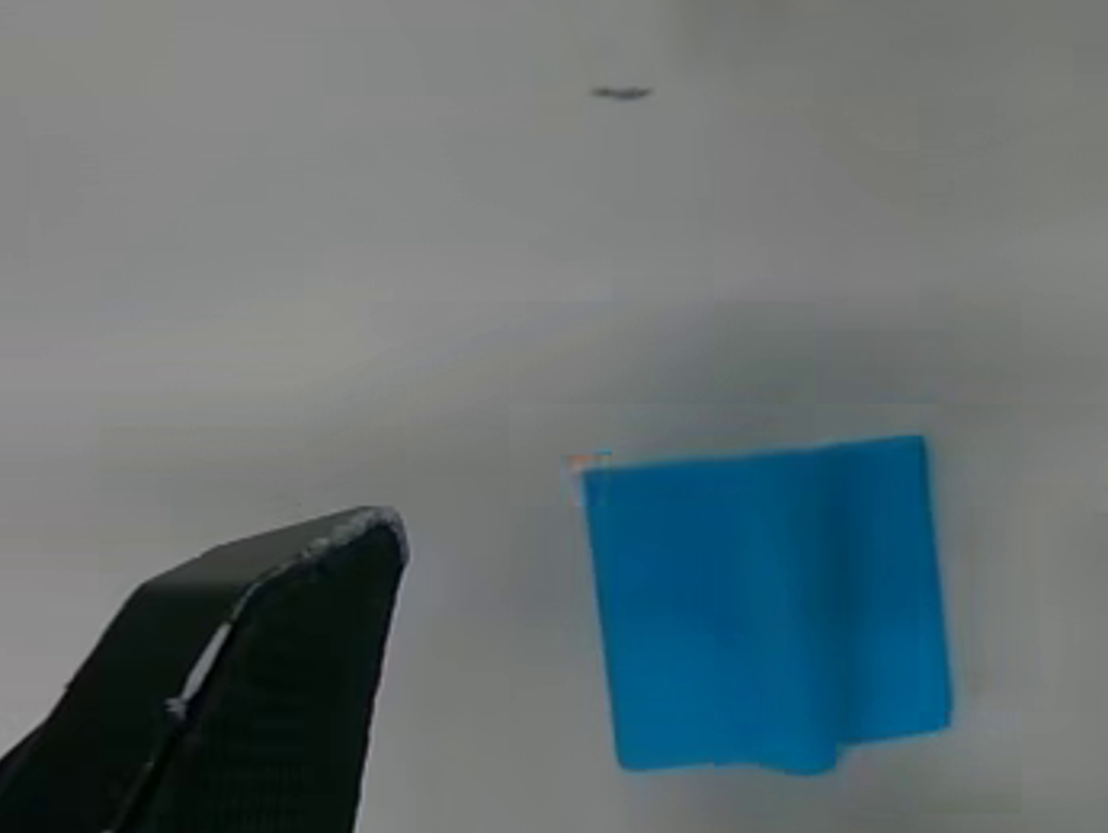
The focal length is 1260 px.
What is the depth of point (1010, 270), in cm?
13.9
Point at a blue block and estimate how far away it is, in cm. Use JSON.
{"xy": [766, 584], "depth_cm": 11.5}
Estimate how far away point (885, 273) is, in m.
0.138
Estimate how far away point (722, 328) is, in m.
0.135
